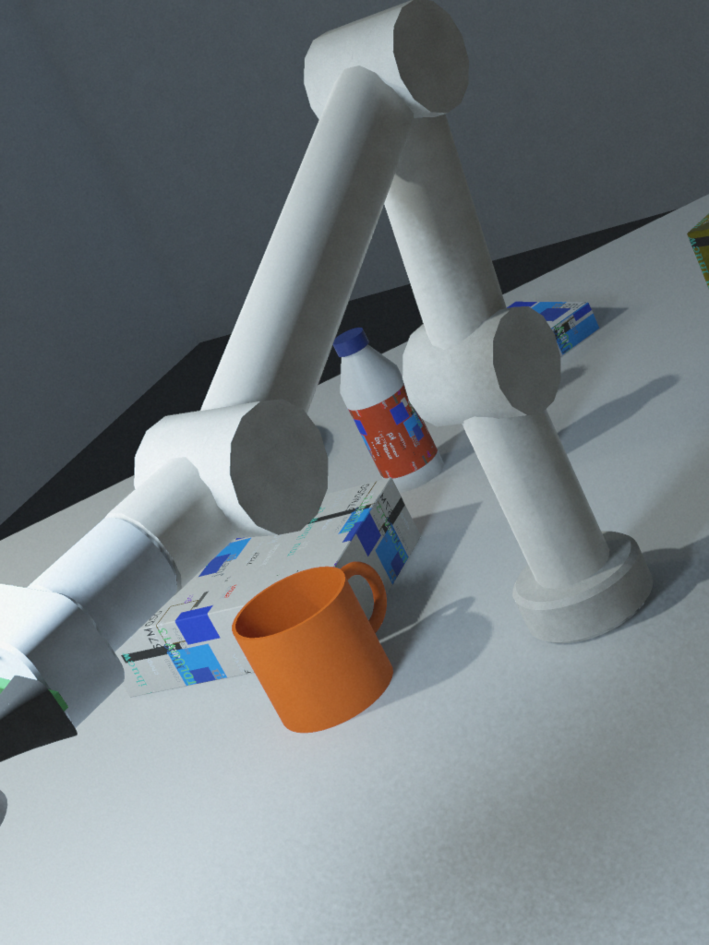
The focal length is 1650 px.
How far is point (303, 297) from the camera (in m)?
0.911
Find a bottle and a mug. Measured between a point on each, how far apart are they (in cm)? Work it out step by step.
Bottle: at (385, 413), depth ≈ 145.3 cm
Mug: at (318, 651), depth ≈ 114.1 cm
Gap in the image plane ≈ 18.3 cm
Depth gap = 145.3 − 114.1 = 31.2 cm
Straight-line distance = √(gap in the image plane² + depth gap²) = √(18.3² + 31.2²) = 36.2 cm
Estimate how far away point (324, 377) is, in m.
4.598
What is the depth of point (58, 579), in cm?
80.2
